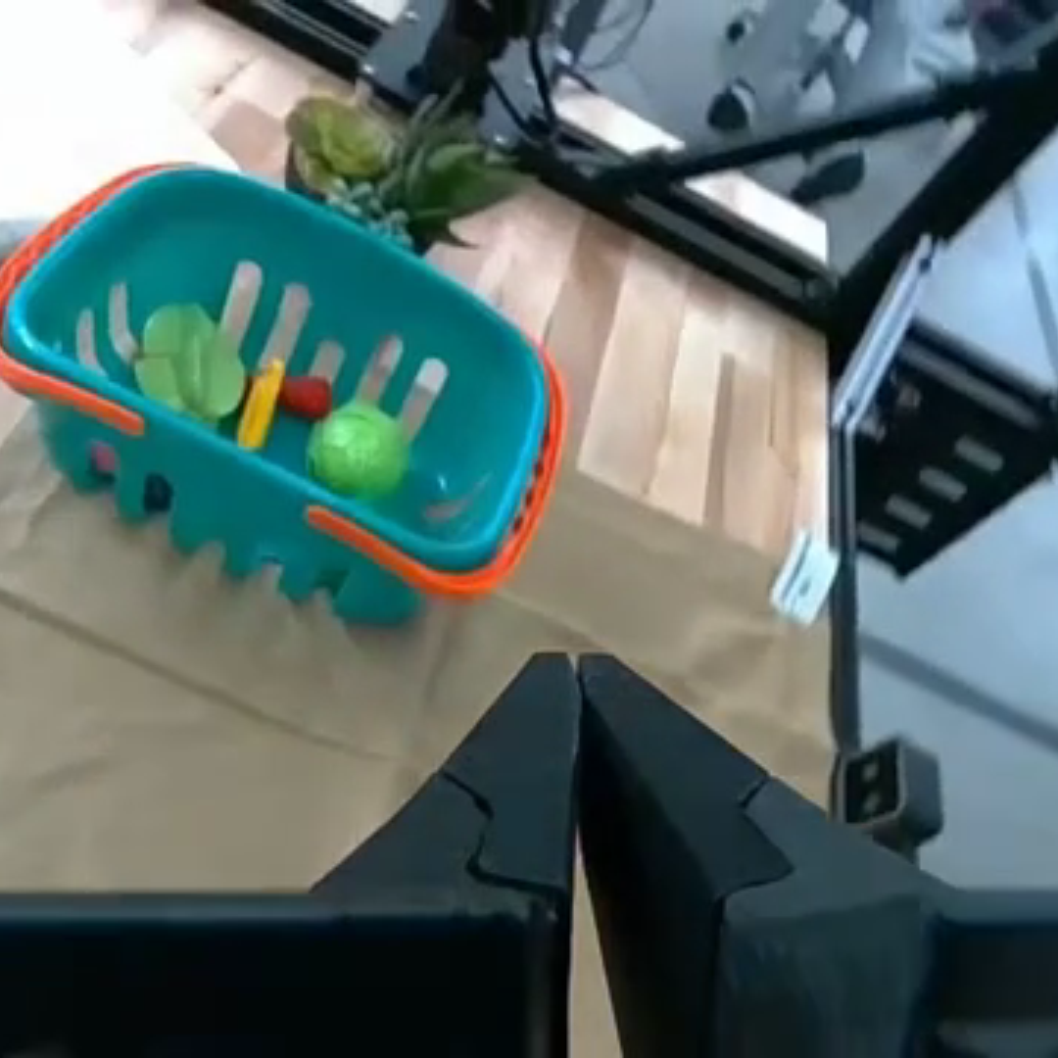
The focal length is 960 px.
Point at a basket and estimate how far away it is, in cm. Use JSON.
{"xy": [192, 236], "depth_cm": 45.8}
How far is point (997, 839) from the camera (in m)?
1.74
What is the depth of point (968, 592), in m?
2.13
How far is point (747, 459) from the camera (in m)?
0.64
